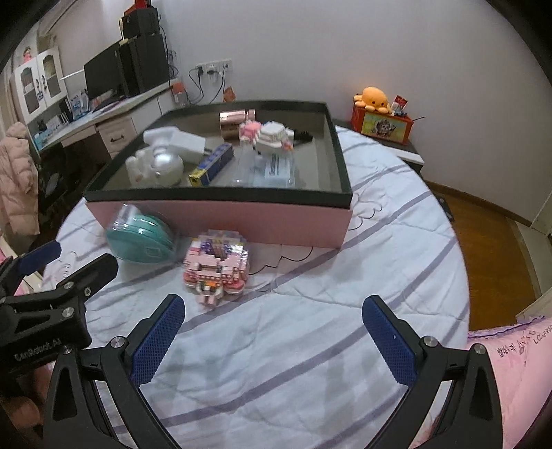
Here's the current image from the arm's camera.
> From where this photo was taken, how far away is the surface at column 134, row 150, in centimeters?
From where the picture was taken, the surface at column 134, row 150 is about 24.5 centimeters away.
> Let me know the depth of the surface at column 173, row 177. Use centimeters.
Seen from the camera, the surface at column 173, row 177 lies at a depth of 22.2 centimeters.
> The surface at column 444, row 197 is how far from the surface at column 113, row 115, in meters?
The estimated distance from the surface at column 444, row 197 to the surface at column 113, row 115 is 2.261 meters.
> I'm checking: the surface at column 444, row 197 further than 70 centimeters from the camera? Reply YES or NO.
YES
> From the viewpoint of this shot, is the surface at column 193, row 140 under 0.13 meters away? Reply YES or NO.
NO
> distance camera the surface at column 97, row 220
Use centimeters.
The surface at column 97, row 220 appears at a camera distance of 19.5 centimeters.
